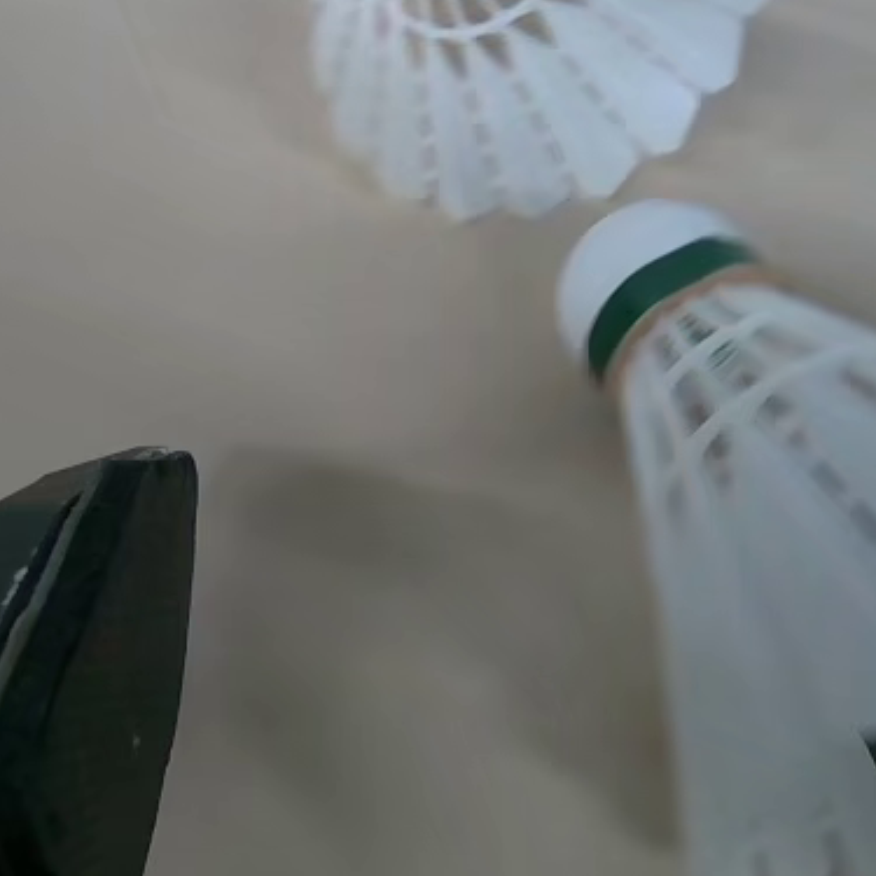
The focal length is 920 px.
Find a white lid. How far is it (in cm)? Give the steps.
Position in the image: (643, 232)
Endpoints: (558, 313), (701, 208)
Apparent size = sqrt((701 - 558)^2 + (313 - 208)^2) = 177 px
True size: about 2.1 cm
Distance = focal length * true size / apparent size = 920 * 2.1 / 177 = 10.9 cm
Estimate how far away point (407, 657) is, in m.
0.095
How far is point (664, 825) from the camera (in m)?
0.090
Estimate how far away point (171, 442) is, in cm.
10.3
